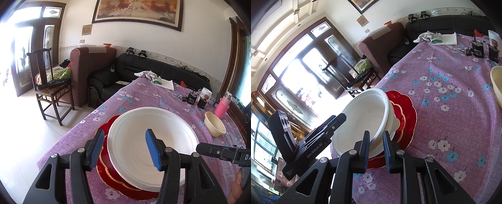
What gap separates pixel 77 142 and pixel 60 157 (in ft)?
0.444

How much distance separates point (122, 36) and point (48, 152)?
207.7 centimetres

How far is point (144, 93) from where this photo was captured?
1.498 feet

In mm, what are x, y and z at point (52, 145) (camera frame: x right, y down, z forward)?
(-855, 466, 818)

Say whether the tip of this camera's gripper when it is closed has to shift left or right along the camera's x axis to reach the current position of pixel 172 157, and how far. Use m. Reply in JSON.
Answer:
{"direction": "right", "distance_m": 0.039}

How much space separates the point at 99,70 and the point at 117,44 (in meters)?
0.791

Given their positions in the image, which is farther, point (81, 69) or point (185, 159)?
point (81, 69)

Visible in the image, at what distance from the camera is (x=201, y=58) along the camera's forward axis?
1226 mm

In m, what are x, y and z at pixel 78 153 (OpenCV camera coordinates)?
(-0.040, 0.041, 0.068)

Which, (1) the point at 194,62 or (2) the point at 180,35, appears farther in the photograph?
(1) the point at 194,62

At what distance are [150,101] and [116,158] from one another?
347 millimetres

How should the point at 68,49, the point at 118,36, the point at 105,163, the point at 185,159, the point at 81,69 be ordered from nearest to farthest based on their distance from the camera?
the point at 185,159
the point at 105,163
the point at 81,69
the point at 118,36
the point at 68,49

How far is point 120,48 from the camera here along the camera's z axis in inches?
67.76

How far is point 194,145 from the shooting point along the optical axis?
122 mm

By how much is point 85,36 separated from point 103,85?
168.1cm

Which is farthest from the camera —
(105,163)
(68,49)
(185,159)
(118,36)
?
(68,49)

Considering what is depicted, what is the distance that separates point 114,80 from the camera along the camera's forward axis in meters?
1.438

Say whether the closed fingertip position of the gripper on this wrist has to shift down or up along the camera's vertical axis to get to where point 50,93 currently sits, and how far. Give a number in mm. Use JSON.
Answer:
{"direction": "up", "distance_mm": 177}

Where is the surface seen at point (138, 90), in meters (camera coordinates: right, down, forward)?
(0.064, -0.072, 0.464)

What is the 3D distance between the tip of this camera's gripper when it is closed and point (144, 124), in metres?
0.059

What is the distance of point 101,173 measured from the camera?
118 millimetres

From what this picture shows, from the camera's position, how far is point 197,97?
0.482 meters

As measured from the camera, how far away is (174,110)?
376 mm

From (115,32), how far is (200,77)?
1.888 m

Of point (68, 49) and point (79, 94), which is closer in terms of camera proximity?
point (79, 94)

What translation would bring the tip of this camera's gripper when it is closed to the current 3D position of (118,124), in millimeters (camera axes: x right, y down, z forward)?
(-9, -5, 18)

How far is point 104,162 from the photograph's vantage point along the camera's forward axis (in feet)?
0.472
